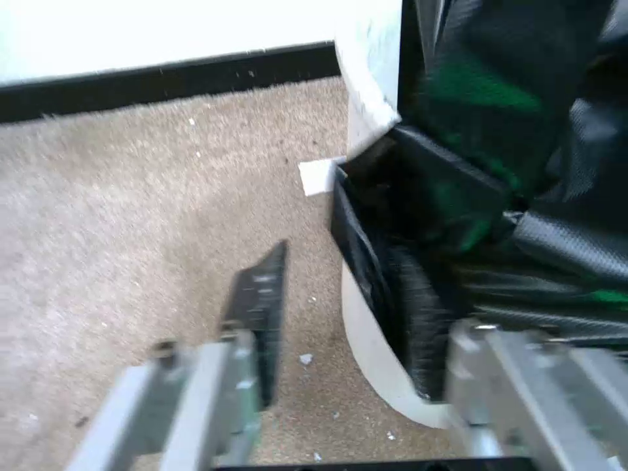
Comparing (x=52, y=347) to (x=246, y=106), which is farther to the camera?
(x=246, y=106)

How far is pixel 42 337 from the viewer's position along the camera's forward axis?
0.36m

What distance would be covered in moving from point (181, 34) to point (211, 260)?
267mm

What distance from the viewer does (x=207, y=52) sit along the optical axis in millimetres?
498

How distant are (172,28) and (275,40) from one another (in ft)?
0.51

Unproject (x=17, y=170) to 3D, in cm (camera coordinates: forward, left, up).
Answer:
(46.2, 43.1, 7.6)

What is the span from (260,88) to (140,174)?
22.4cm

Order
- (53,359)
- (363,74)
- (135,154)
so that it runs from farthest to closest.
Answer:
1. (135,154)
2. (53,359)
3. (363,74)

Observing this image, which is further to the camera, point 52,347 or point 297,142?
point 297,142

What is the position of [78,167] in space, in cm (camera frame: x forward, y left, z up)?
(46.7, 34.6, 8.0)

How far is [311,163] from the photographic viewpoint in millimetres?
483

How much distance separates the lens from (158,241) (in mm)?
418

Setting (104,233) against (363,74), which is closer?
(363,74)

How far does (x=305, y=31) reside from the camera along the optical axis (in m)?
0.52

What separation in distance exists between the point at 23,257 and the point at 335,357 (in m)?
0.40

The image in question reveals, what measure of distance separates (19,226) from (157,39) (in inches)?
10.54

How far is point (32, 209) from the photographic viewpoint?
0.43 m

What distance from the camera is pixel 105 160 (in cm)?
47.5

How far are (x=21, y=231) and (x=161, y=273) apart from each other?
0.20 metres

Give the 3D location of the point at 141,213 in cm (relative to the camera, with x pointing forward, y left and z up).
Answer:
(43.6, 23.5, 2.7)

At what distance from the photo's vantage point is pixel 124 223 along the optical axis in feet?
1.40

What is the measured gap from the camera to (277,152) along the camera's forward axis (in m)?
0.49

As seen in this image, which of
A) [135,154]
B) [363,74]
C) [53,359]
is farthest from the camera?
[135,154]
